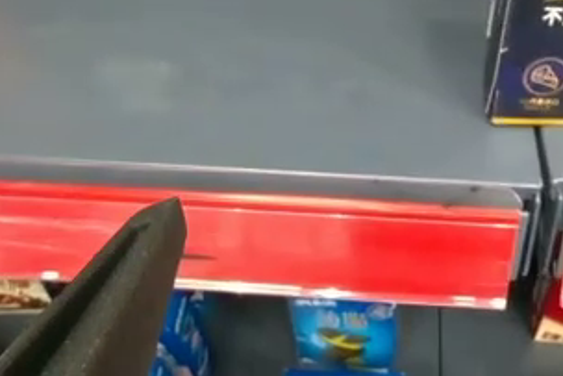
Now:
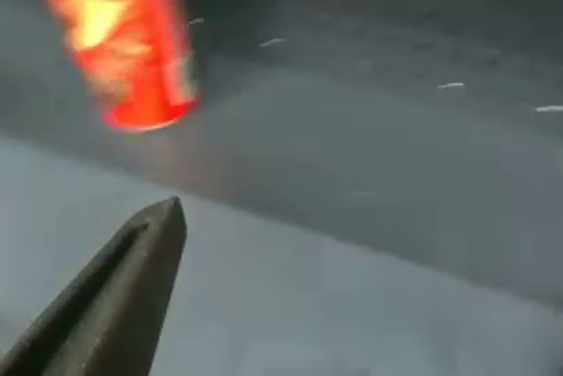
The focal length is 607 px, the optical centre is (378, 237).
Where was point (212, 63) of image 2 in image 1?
out of view
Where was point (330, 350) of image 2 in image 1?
[154, 58]
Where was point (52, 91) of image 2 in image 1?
out of view
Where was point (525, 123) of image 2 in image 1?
out of view
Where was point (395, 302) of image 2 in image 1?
[226, 9]
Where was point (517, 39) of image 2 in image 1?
out of view
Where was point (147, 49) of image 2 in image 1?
out of view
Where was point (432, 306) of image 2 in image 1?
[270, 5]
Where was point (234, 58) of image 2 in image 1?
out of view
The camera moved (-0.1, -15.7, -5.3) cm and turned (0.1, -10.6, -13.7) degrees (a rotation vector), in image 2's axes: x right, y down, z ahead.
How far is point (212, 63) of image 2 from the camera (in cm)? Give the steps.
Same point in image 1: out of view, so can't triangulate
Depth by eye ≈ 49.1 cm
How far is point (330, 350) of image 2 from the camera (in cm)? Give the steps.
Same point in image 1: (154, 58)
Lens distortion: small
Without the rotation = (154, 58) rotated by (-0.1, 10.6, 13.7) degrees = (319, 34)
Shift in y = 34 - 350 = -316 px
Pixels from centre = 34 - 237 = -203 px
Depth = (focal length * move down - pixels from centre * move ahead) / shift = (607 * (-15.7) - (-203) * (-5.3)) / (-316) = (-9529.9 - 1075.9) / (-316) = -10605.8 / (-316) = 33.6 cm
